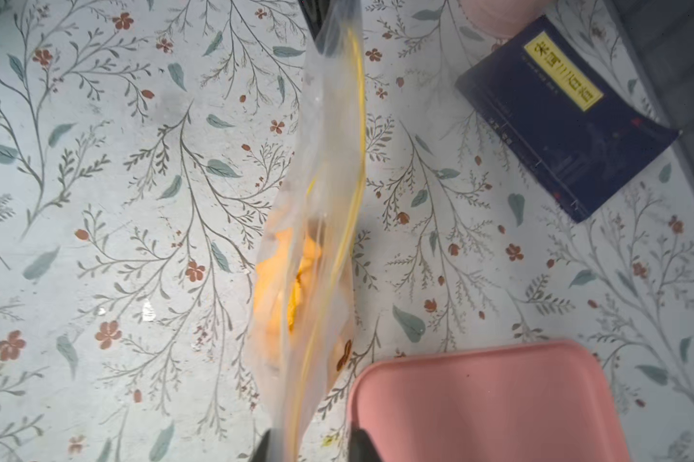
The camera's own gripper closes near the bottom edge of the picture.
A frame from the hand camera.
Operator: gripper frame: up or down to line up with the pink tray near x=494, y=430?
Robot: down
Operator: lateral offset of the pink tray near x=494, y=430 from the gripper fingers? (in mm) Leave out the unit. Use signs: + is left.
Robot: -137
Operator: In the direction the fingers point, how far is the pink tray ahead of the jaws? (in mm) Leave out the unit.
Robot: 112
